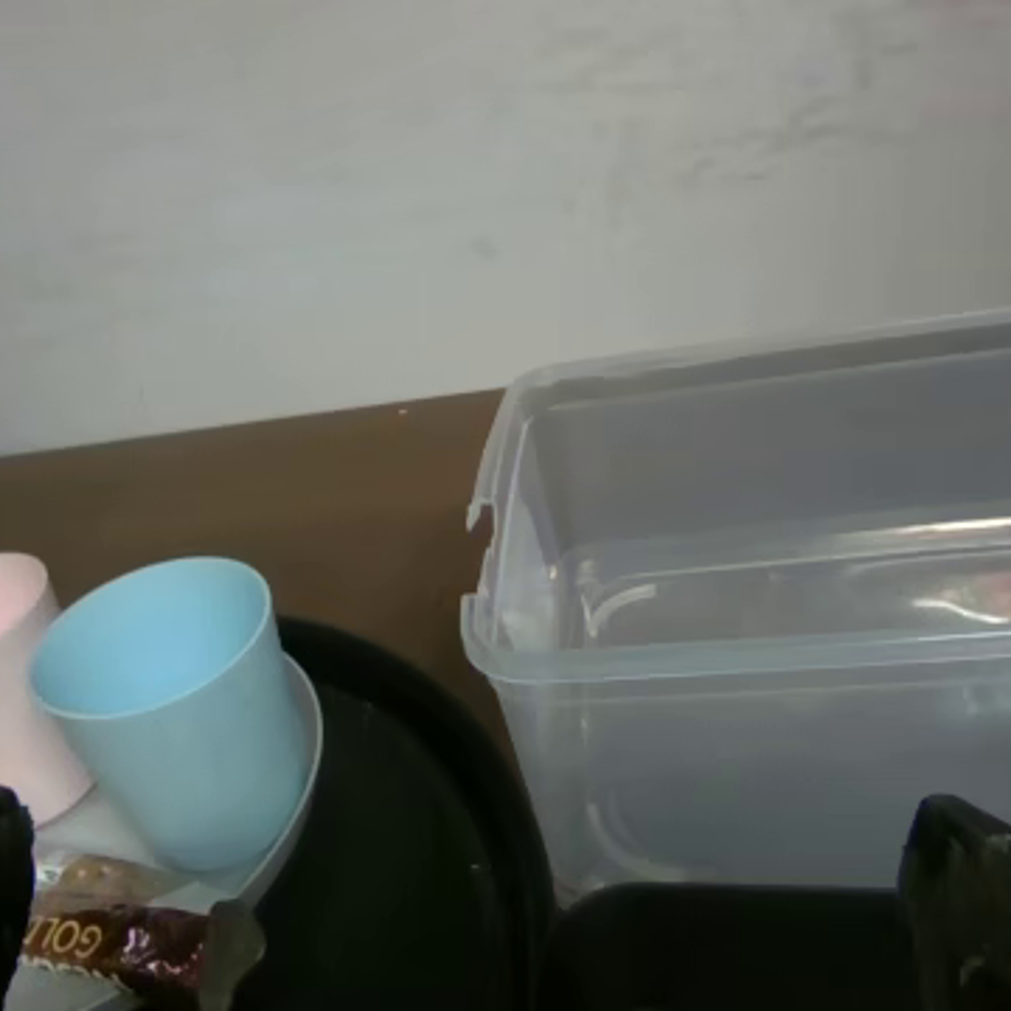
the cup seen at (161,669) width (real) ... 0.065 meters
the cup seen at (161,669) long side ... 0.101 meters
